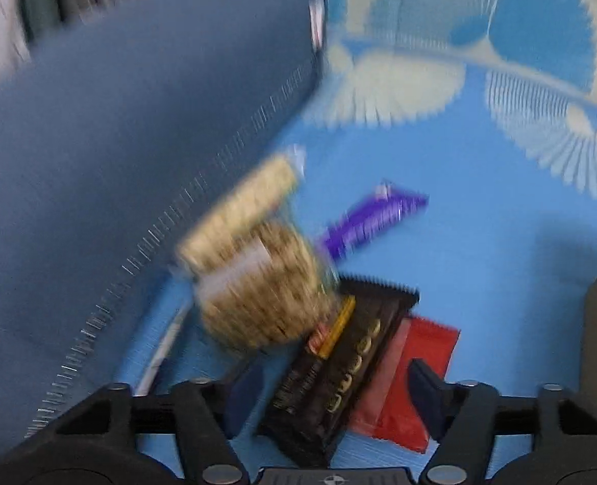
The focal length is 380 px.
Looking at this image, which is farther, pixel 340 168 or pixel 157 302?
pixel 340 168

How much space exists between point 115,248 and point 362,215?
161mm

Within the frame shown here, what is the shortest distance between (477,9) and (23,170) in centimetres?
44.0

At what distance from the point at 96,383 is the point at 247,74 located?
260 millimetres

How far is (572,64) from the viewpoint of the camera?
31.4cm

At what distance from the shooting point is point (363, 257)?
0.860 feet

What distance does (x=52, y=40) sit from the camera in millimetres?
211

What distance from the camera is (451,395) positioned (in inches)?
3.36

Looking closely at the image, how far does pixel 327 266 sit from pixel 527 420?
0.153 metres

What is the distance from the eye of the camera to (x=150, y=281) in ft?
0.838

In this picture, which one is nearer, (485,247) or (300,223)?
(485,247)

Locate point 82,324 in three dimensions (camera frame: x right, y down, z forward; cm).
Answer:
(-13.1, 4.6, 19.9)

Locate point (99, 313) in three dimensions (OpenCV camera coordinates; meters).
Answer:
(-0.125, 0.041, 0.212)

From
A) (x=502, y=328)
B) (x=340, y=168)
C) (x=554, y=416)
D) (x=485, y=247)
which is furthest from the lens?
(x=340, y=168)

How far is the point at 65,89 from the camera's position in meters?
0.182

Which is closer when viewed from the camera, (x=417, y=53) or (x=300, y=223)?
(x=300, y=223)

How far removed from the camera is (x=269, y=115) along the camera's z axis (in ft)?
1.147

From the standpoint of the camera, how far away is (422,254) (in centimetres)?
25.8

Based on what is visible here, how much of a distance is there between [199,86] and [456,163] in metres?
0.225

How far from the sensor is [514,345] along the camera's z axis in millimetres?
206

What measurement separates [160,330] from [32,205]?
0.126m

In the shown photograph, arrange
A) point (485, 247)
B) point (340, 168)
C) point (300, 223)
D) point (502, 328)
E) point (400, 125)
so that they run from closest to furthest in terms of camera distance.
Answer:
point (502, 328), point (485, 247), point (300, 223), point (340, 168), point (400, 125)

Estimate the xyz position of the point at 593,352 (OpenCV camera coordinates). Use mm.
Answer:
(183, 66, 177)
